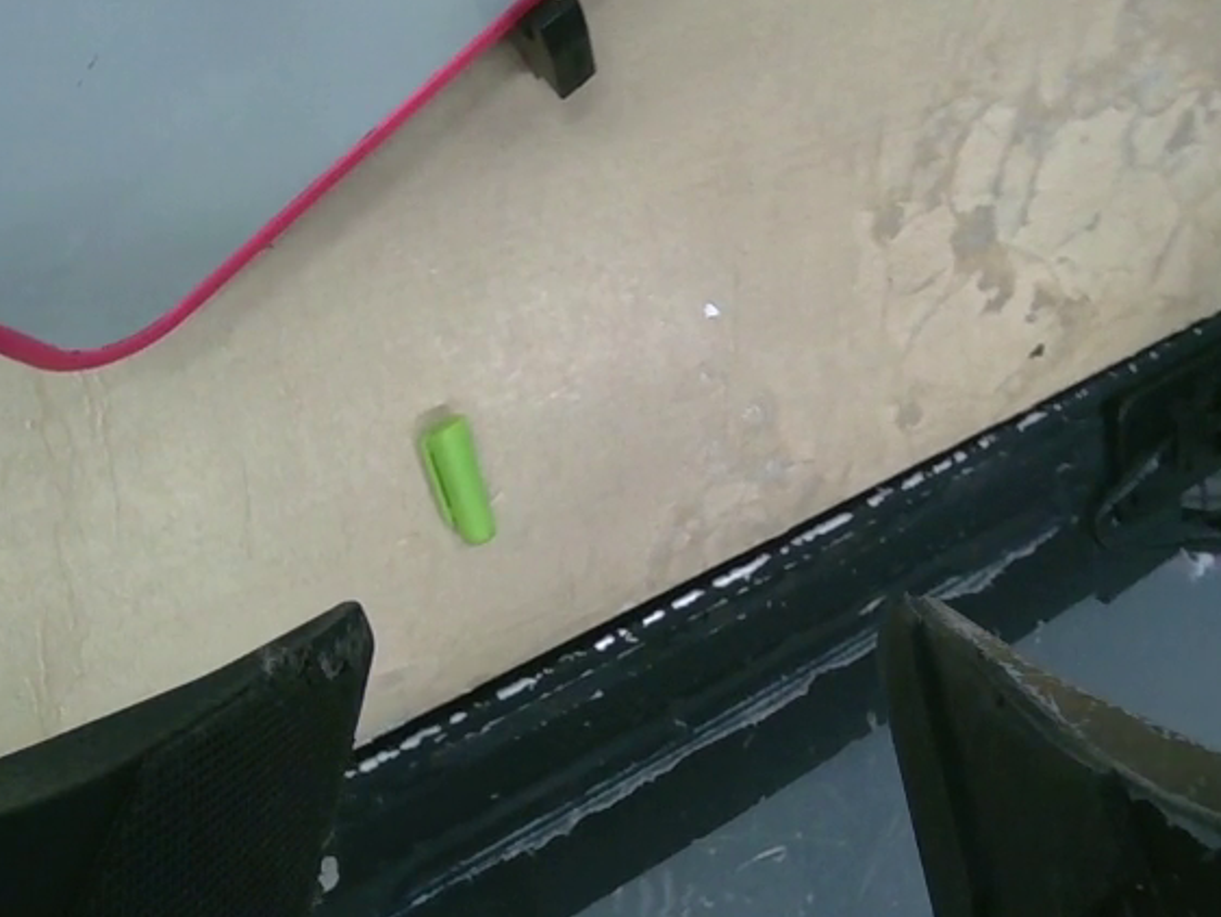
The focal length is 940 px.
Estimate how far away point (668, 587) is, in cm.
35.4
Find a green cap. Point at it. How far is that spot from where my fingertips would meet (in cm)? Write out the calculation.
Where the fingertips would meet: at (642, 619), depth ≈ 14.8 cm
Green cap: at (457, 479), depth ≈ 28.9 cm
Forward = object depth - fingertip depth = 28.9 - 14.8 = 14.1 cm
Right of the fingertips ≈ -6.5 cm
Down from the fingertips ≈ -1.9 cm
Straight-line distance = √(forward² + right² + down²) = √(14.1² + (-6.5)² + (-1.9)²) = 15.6 cm
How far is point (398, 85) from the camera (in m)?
0.221
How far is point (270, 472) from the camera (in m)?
0.270
